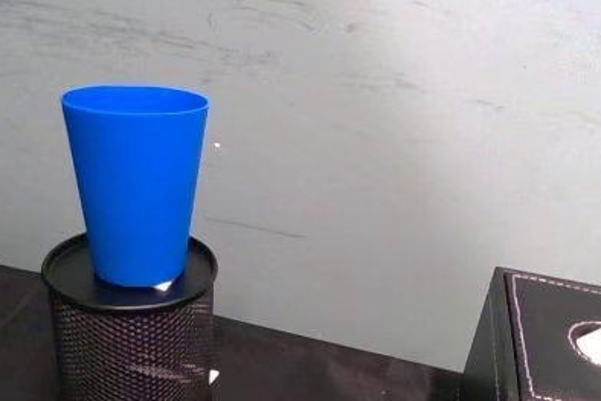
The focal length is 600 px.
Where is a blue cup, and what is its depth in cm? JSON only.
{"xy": [133, 134], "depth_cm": 23.5}
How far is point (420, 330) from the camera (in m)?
0.690
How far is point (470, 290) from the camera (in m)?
0.647
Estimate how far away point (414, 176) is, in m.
0.611
